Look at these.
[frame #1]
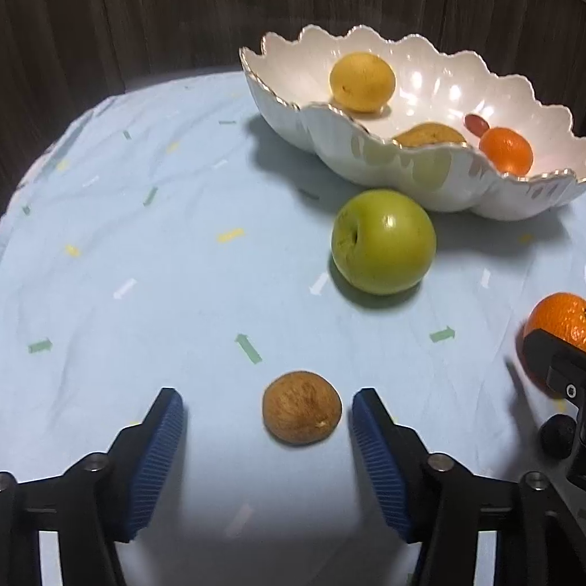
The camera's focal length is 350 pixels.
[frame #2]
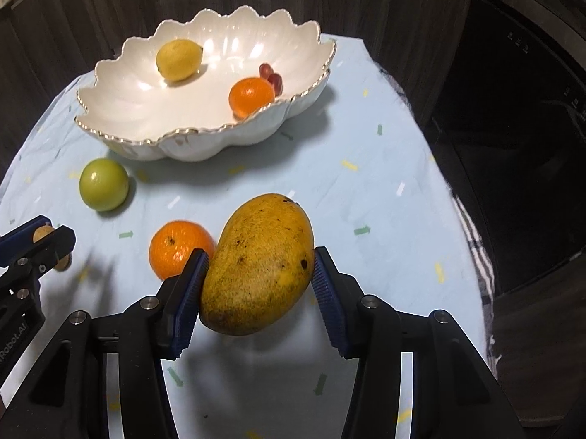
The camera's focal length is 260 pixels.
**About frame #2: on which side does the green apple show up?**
left

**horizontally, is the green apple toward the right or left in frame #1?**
right

